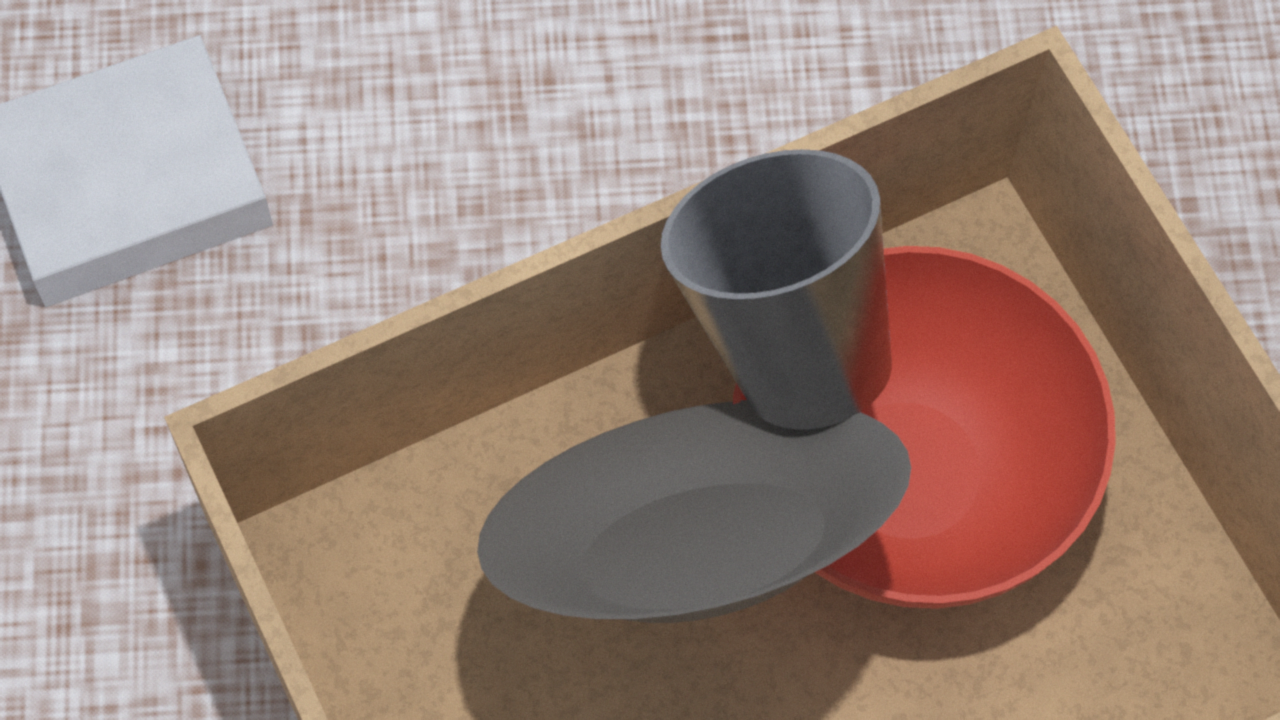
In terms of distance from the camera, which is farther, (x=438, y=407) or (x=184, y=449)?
(x=438, y=407)

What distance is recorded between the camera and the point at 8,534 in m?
1.10

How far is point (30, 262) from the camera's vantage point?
1120 mm

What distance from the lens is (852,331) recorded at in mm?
992

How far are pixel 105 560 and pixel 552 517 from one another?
0.684 ft

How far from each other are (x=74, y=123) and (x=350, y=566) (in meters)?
0.24

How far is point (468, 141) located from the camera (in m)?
1.18

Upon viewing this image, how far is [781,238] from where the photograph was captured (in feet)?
3.43

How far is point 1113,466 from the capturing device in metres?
1.12

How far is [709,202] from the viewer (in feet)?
3.37

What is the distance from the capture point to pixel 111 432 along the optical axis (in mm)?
1120

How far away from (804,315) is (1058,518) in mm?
173

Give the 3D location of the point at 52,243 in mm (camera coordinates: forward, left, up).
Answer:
(1123, 257, 51)

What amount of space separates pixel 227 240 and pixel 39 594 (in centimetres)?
18.0

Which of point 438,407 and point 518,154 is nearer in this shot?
point 438,407

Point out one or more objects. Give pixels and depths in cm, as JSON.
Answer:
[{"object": "cup", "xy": [777, 242], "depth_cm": 104.5}, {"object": "plate", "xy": [691, 514], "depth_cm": 102.0}]

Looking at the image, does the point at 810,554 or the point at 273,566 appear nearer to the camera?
the point at 810,554

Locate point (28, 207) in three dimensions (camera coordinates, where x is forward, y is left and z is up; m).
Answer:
(1.130, 0.269, 0.067)
